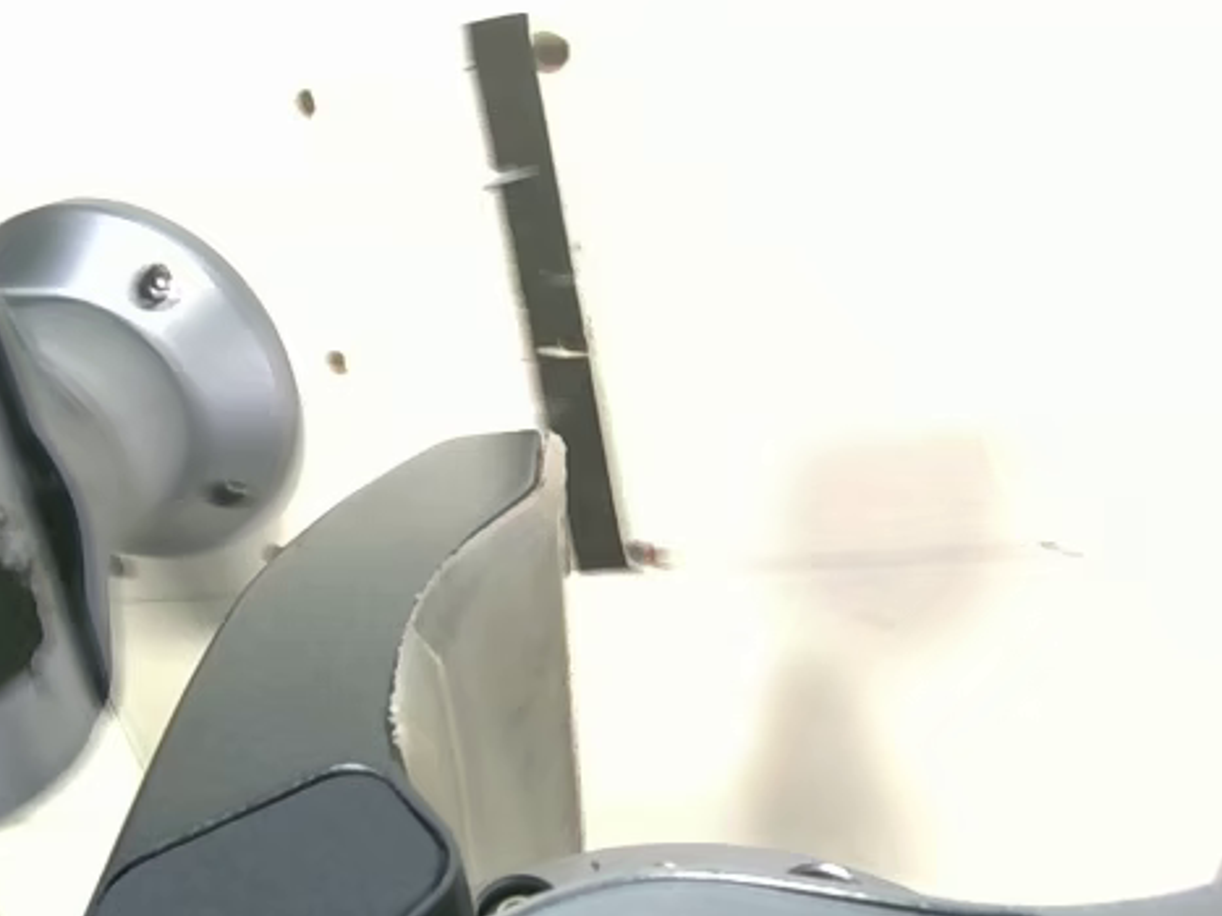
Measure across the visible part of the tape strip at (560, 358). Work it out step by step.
True size ≈ 15.0 cm
Opposite edges: (494, 20), (602, 572)
Size in pixels = √((602 − 494)² + (572 − 20)²) = 562 px
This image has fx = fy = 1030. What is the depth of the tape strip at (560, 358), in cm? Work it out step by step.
Distance = focal length × true size / size in pixels = 1030 × 15.0 / 562 = 27.5 cm
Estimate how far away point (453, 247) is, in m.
0.26
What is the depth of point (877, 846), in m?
0.34
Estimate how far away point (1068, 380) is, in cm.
25.5
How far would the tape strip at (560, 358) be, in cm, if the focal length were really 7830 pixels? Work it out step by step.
Distance = focal length × true size / size in pixels = 7830 × 15.0 / 562 = 209.0 cm
